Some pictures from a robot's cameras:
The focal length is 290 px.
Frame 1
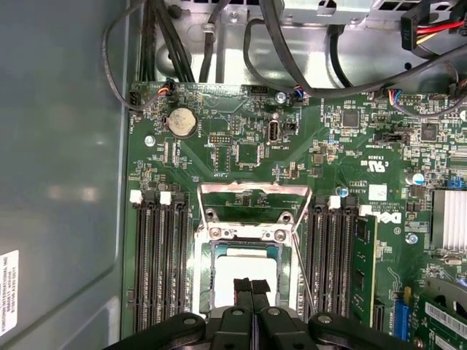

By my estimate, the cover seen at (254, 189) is 8 inches from the camera.
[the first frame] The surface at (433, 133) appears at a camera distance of 8 inches.
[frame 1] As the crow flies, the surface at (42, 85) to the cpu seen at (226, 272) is 6 inches.
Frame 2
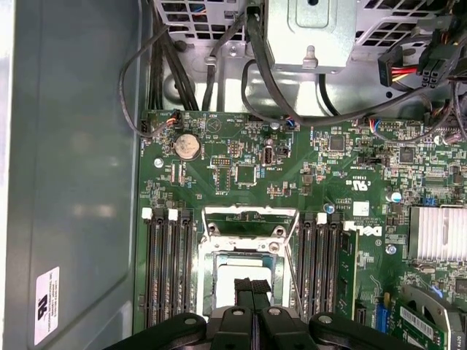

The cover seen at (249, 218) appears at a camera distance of 9 inches.
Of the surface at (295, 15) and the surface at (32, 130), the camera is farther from the surface at (295, 15).
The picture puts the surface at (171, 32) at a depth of 9 inches.
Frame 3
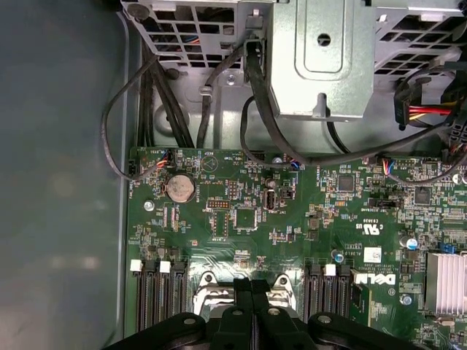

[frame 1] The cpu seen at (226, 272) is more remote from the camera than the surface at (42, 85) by 3 inches.
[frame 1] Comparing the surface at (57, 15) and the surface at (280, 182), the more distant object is the surface at (280, 182).
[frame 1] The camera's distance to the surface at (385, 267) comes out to 8 inches.
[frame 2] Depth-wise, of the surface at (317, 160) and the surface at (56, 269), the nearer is the surface at (56, 269).
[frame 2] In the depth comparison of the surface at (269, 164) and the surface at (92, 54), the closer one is the surface at (92, 54).
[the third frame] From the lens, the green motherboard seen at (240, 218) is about 8 inches away.
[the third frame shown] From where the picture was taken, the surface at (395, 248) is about 8 inches away.
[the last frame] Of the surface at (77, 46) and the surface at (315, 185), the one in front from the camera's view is the surface at (77, 46).
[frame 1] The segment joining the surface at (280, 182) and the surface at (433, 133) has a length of 5 inches.
